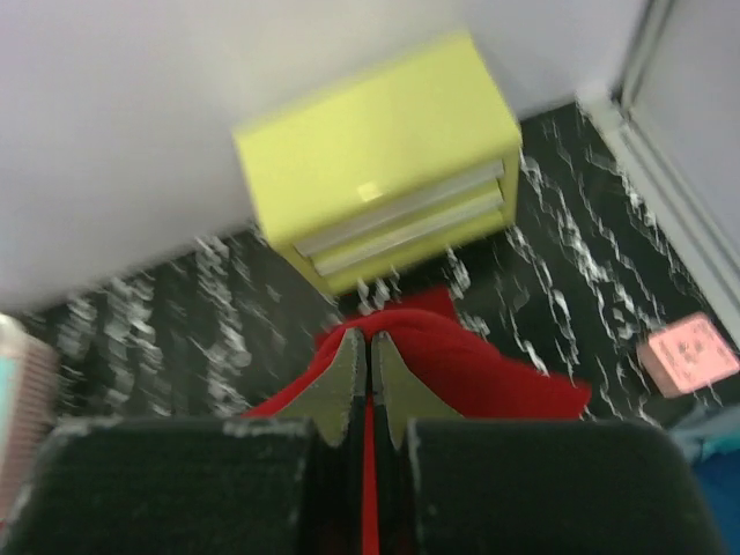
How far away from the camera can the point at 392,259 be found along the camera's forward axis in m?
0.60

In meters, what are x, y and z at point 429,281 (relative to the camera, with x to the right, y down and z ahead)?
(0.073, -0.001, 0.606)

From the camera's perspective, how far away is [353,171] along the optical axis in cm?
46.6

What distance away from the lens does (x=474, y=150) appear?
17.59 inches

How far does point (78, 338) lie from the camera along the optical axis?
2.338 ft

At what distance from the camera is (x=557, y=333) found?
543 mm

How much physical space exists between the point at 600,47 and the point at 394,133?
0.33 meters

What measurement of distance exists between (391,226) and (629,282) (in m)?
0.30

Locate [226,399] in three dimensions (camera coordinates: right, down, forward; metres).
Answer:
(-0.202, 0.159, 0.615)

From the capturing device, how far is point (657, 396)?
0.49m

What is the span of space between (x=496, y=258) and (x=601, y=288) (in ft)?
0.43

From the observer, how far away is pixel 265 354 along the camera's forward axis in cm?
62.4

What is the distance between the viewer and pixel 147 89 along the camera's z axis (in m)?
0.45

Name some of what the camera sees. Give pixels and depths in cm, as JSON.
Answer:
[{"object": "small pink block", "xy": [694, 353], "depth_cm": 44.5}]

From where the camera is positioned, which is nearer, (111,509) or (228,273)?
(111,509)

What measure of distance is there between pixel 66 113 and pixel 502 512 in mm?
557

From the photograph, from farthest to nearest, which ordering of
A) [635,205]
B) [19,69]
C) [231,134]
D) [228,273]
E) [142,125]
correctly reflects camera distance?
1. [228,273]
2. [635,205]
3. [231,134]
4. [142,125]
5. [19,69]
